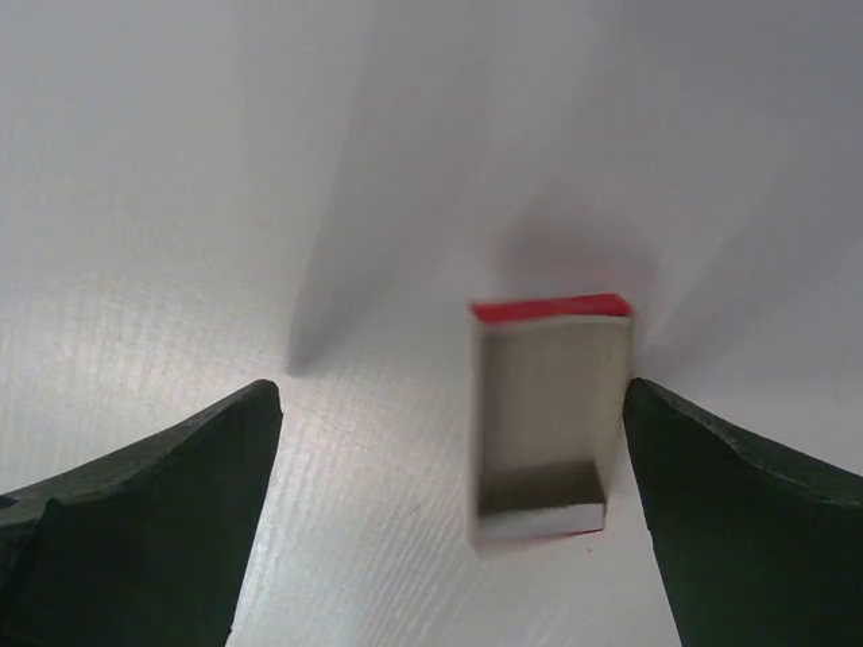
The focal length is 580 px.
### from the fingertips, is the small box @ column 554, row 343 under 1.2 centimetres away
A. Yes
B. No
B.

